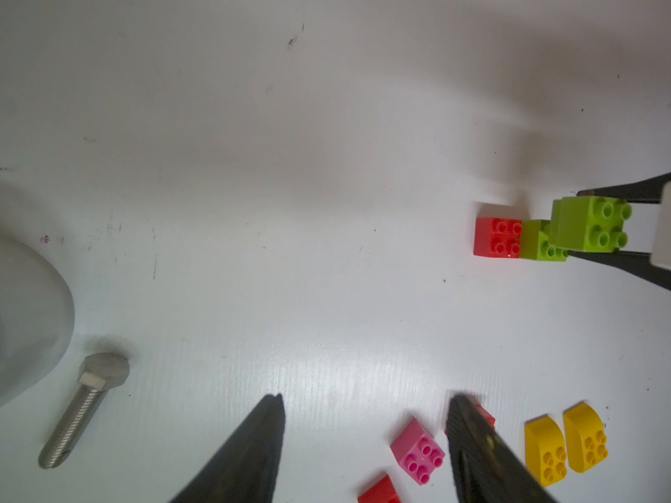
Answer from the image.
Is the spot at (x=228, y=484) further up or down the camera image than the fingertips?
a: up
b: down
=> b
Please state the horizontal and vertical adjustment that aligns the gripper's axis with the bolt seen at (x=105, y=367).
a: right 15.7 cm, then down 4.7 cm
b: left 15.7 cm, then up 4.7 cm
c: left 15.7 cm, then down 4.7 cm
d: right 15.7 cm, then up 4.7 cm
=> c
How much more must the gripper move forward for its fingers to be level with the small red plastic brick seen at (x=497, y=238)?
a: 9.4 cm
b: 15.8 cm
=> b
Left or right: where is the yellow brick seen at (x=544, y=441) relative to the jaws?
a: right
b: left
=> a
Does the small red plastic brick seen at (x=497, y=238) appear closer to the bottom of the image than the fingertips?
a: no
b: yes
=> a
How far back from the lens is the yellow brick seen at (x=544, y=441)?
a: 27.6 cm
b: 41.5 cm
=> a
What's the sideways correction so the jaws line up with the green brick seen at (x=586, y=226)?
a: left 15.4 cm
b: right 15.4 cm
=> b
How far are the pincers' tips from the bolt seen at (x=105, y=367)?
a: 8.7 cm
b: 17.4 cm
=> b
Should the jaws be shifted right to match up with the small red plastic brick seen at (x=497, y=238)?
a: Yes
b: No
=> a
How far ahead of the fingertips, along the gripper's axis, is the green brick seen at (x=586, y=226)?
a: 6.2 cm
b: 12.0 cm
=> b
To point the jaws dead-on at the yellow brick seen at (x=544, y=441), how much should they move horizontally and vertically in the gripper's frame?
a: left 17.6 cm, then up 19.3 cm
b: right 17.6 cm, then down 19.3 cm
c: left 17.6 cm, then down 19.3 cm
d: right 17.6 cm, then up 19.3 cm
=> b
